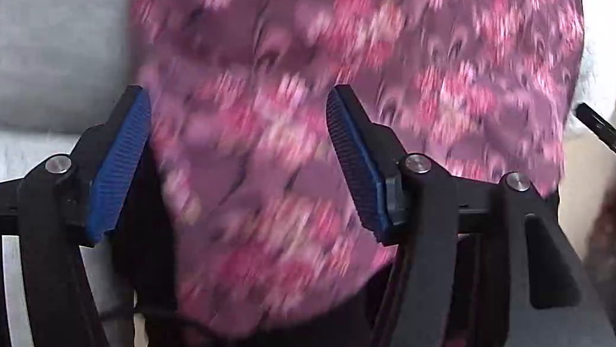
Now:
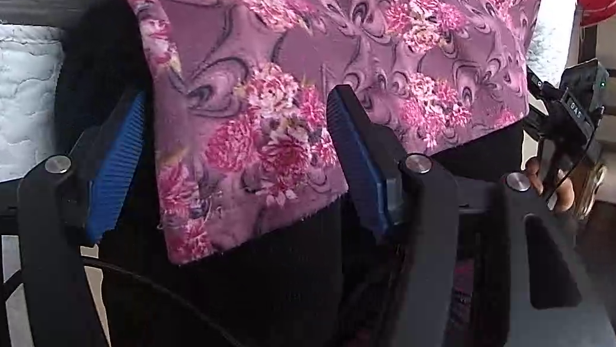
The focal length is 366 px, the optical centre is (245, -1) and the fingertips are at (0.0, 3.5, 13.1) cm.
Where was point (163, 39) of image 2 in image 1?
[184, 189]
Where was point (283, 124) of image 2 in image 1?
[295, 243]
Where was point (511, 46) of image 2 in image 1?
[546, 117]
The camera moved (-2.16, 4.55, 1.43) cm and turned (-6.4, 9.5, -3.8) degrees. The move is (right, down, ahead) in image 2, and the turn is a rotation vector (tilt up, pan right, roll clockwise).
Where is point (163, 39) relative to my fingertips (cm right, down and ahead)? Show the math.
Match in image 1: (184, 189)
Lens distortion: too large to triangulate
Estimated depth ≈ 12.3 cm
Right of the camera = (x − centre x) × depth / focal length = (163 − 245) × 12.3 / 366 = -2.8 cm
Down from the camera = (y − centre y) × depth / focal length = (39 − (-1)) × 12.3 / 366 = 1.3 cm
From the fingertips = (right, down, depth) − fingertips = (-2.8, 1.3, 12.3) − (0.0, 3.5, 13.1) = (-2.8, -2.2, -0.8) cm
Would closing now pinch that exact spot? no
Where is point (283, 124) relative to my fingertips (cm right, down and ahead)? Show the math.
Match in image 1: (295, 243)
Lens distortion: too large to triangulate
Estimated depth ≈ 13.7 cm
Right of the camera ≈ 1.5 cm
Down from the camera ≈ 4.9 cm
From the fingertips = (right, down, depth) − fingertips = (1.5, 4.9, 13.7) − (0.0, 3.5, 13.1) = (1.5, 1.4, 0.6) cm
Would closing now pinch that exact spot? maybe
